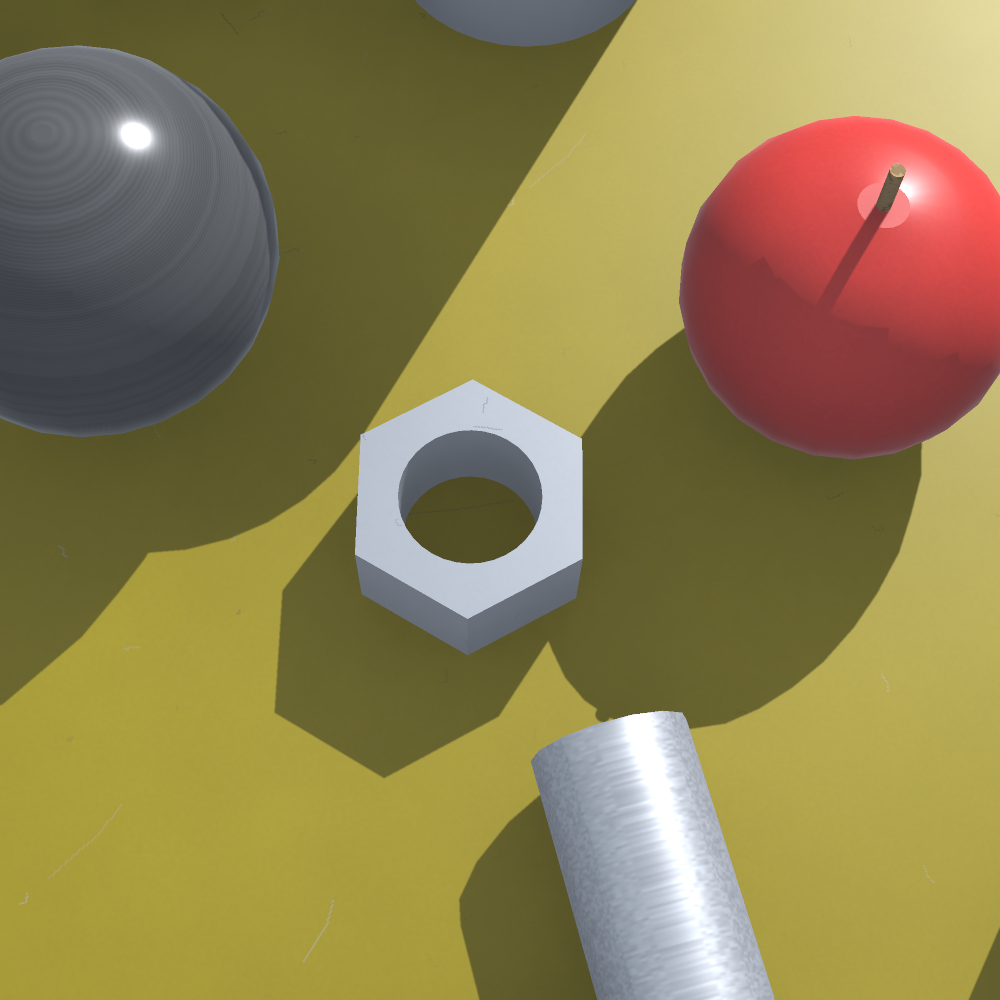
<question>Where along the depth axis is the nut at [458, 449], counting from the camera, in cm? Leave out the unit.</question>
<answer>31.3</answer>
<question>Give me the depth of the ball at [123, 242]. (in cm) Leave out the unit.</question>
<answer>27.4</answer>
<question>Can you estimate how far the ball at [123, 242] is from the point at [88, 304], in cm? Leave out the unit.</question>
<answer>1.1</answer>
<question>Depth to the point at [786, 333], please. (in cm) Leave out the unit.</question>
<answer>28.6</answer>
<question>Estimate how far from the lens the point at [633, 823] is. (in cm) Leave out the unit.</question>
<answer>27.4</answer>
